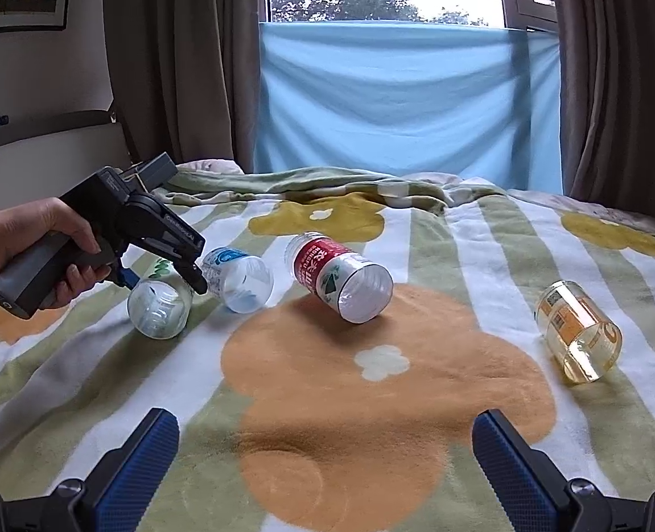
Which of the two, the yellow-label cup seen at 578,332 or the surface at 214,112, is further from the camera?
the surface at 214,112

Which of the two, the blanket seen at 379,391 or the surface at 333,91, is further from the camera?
the surface at 333,91

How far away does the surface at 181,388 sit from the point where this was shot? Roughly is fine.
25cm

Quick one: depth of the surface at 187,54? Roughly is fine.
91cm

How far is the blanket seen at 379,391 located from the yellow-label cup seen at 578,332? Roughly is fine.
16cm

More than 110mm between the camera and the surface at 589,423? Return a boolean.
true

